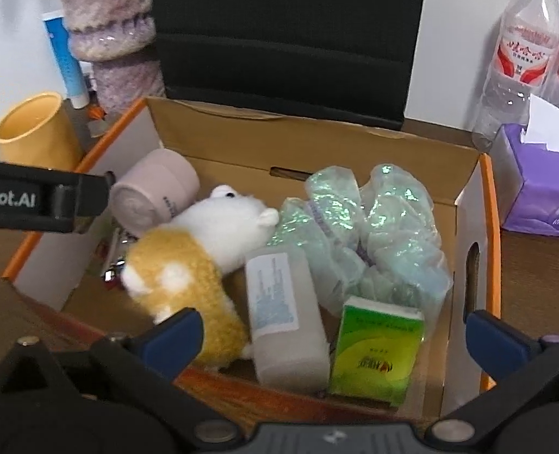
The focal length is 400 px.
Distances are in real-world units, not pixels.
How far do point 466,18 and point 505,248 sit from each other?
250mm

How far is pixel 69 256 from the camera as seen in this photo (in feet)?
1.040

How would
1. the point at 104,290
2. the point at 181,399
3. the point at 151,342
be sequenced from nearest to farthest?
the point at 181,399 → the point at 151,342 → the point at 104,290

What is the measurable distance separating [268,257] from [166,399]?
19.2 centimetres

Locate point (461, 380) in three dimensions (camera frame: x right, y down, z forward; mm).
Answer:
(110, 97, 220)

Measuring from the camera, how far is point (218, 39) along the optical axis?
1.145ft

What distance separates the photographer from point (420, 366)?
266 millimetres

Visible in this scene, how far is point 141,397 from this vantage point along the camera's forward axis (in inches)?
2.64

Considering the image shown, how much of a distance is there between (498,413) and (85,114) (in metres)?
0.588

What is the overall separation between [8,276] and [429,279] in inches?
11.71

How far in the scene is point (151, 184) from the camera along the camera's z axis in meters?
0.281

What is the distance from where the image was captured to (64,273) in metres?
0.313

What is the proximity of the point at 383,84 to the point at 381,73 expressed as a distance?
0.012m

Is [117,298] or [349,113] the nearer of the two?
[117,298]

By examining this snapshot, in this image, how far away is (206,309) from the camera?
0.831ft

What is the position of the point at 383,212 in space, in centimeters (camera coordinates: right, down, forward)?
(7.1, -1.0, 27.4)

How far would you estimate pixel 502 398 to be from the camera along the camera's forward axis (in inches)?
2.37

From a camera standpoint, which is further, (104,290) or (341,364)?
(104,290)

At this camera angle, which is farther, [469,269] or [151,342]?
[469,269]

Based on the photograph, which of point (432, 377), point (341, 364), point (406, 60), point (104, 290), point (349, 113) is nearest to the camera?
point (341, 364)

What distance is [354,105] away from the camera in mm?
355

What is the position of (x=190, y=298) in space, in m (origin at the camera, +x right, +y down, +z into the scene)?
(-0.057, 0.046, 0.252)

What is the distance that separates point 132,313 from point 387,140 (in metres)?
0.256
